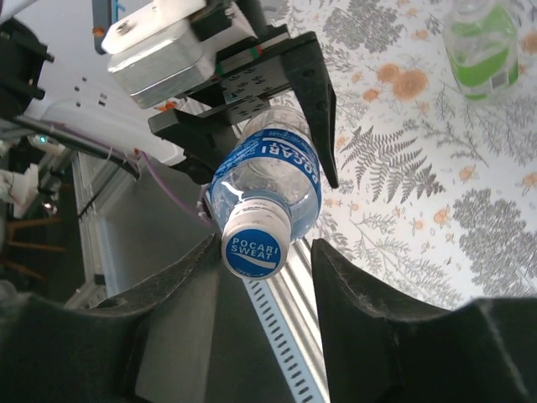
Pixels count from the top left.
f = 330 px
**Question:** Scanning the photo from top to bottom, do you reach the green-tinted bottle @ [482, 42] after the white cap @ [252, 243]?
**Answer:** No.

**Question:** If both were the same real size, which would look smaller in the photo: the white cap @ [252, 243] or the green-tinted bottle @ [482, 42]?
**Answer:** The green-tinted bottle.

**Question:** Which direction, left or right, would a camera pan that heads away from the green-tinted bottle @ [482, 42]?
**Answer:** Left.

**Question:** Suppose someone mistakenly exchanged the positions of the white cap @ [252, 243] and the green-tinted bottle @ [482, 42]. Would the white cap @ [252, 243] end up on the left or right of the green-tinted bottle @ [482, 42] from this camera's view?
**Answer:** Right.

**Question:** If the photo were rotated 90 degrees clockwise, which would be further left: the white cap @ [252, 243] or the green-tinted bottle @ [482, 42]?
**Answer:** The white cap.

